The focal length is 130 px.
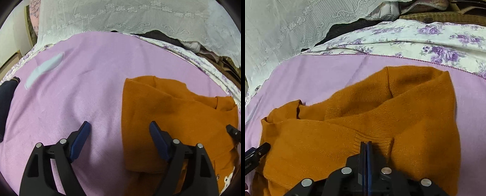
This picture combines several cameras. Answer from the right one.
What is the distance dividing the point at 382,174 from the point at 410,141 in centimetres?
4.2

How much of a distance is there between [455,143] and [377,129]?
7.5cm

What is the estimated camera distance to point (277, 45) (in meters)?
0.56

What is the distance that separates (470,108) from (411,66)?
0.261 ft

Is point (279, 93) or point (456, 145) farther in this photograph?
point (279, 93)

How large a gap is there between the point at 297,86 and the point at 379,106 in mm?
261

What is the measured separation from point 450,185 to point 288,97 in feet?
1.17

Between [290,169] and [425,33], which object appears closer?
[290,169]

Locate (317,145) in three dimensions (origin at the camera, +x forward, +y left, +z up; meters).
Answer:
(0.131, 0.056, -0.053)

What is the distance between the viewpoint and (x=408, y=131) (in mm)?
106

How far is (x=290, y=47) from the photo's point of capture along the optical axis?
1.861 feet

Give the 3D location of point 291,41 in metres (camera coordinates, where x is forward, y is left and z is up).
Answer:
(0.531, 0.380, 0.308)

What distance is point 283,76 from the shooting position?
1.275ft

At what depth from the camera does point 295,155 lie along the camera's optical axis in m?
0.13

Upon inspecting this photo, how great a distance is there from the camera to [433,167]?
0.249 ft

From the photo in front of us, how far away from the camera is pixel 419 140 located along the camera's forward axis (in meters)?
0.09

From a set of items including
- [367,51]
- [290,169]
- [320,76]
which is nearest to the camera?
[290,169]

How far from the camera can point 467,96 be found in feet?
0.35

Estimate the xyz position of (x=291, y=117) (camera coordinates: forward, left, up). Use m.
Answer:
(0.196, 0.132, -0.031)

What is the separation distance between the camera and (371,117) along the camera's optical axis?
127 mm

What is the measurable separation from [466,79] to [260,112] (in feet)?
1.64

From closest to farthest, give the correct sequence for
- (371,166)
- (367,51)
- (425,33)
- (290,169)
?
(371,166)
(290,169)
(425,33)
(367,51)
